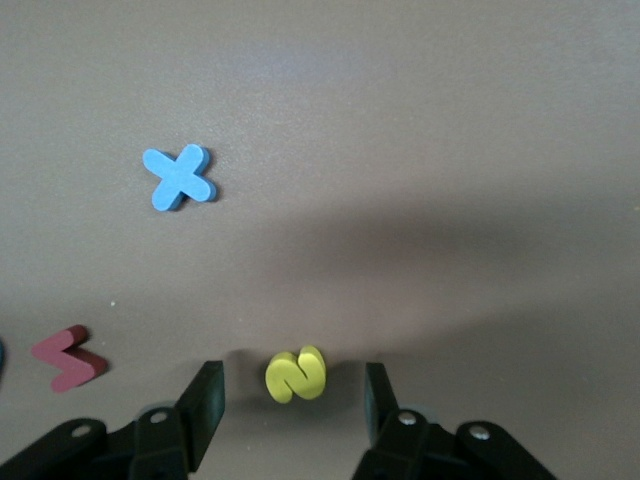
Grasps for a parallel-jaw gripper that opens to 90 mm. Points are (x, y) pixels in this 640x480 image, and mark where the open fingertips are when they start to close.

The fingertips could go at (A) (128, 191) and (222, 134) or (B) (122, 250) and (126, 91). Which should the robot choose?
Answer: A

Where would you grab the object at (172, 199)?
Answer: [[167, 111], [198, 237]]

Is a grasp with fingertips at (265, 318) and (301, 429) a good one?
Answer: Yes

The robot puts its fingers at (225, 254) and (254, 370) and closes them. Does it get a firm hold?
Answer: No

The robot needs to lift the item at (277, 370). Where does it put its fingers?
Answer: [[282, 326], [312, 415]]

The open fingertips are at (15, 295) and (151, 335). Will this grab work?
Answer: No

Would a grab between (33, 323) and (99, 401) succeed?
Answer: Yes

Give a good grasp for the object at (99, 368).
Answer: [[34, 374], [114, 335]]

